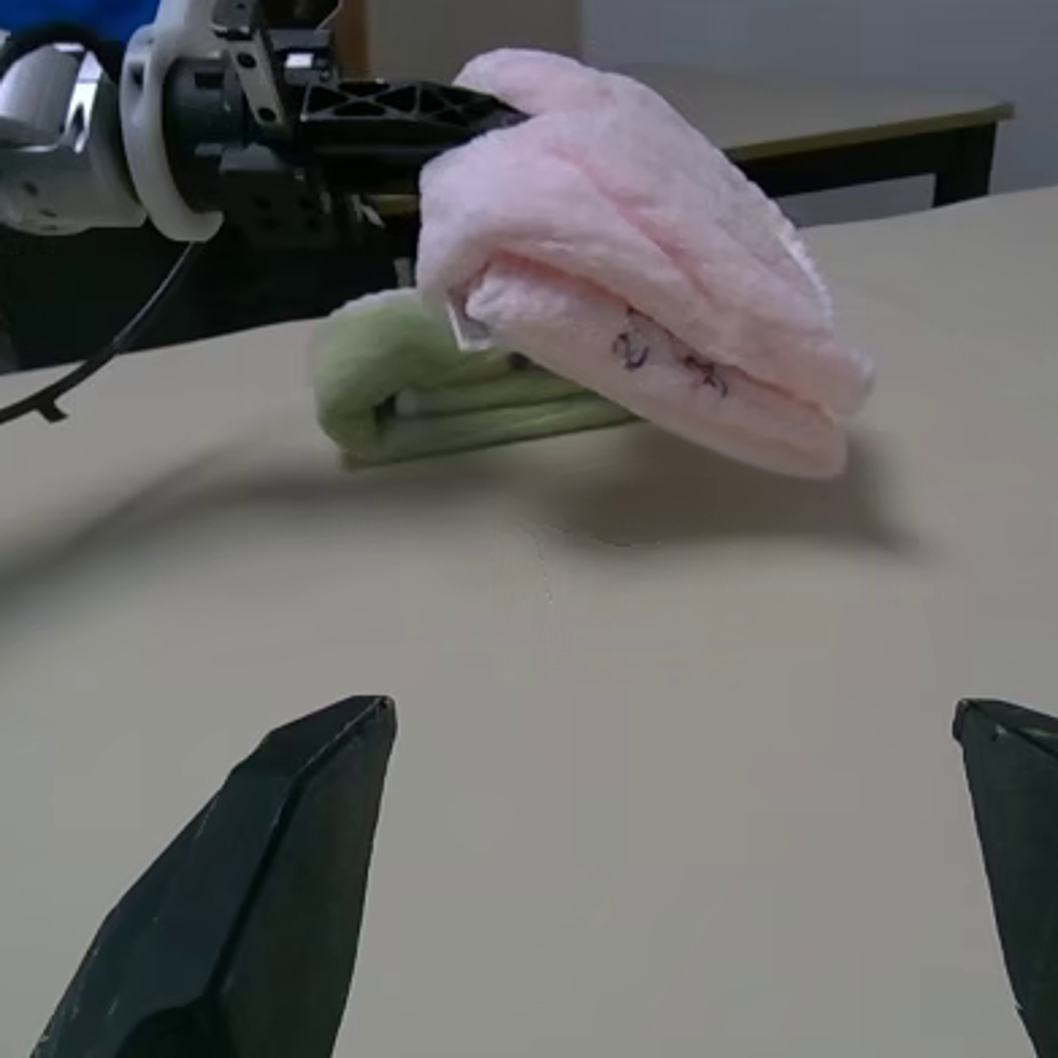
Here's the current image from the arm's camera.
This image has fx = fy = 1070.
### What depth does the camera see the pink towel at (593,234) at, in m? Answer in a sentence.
The depth of the pink towel at (593,234) is 0.314 m.

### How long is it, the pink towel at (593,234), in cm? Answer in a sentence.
The true length of the pink towel at (593,234), not its pixel size, is 14.8 cm.

